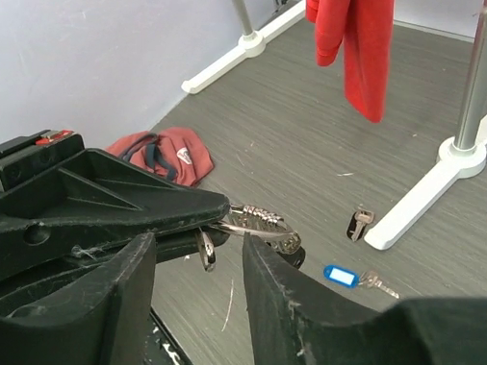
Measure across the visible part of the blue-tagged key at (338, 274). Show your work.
Real span ≈ 4.6 cm
Opposite edges: (325, 269), (358, 282)
Apparent span = √((358 − 325)² + (282 − 269)²) = 35 px
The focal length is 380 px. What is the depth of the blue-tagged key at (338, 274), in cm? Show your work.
Depth = focal length × real span / apparent span = 380 × 4.6 / 35 = 49.9 cm
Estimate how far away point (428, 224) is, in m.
0.51
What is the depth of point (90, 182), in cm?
17.5
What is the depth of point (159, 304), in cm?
61.5
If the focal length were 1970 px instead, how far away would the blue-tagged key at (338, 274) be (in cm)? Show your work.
Depth = focal length × real span / apparent span = 1970 × 4.6 / 35 = 258.9 cm
